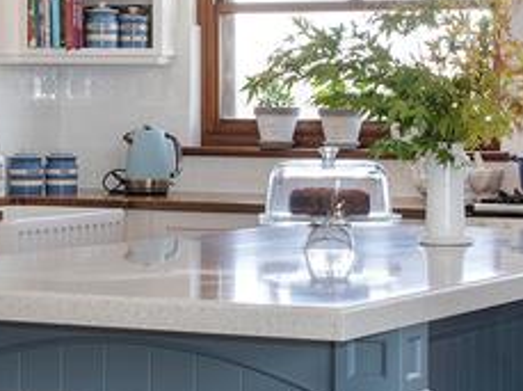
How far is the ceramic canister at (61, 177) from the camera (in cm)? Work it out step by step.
Edges: (60, 152), (60, 197)
True span ≈ 17.1 cm
Apparent span = 197 − 152 = 45 px
Focal length ≈ 2130 px
Depth = focal length × true span ÷ apparent span = 2130 × 17.1 ÷ 45 = 809.4 cm
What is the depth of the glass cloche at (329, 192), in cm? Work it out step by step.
Edges: (265, 190), (390, 187)
True span ≈ 29.2 cm
Apparent span = √((390 − 265)² + (190 − 187)²) = 125 px
Depth = focal length × true span ÷ apparent span = 2130 × 29.2 ÷ 125 = 497.6 cm
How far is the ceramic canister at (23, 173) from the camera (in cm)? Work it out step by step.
Edges: (25, 153), (25, 198)
True span ≈ 17.0 cm
Apparent span = 198 − 153 = 45 px
Depth = focal length × true span ÷ apparent span = 2130 × 17.0 ÷ 45 = 804.7 cm
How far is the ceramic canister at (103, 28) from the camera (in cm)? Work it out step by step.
Edges: (101, 2), (101, 48)
True span ≈ 17.7 cm
Apparent span = 48 − 2 = 46 px
Depth = focal length × true span ÷ apparent span = 2130 × 17.7 ÷ 46 = 819.6 cm
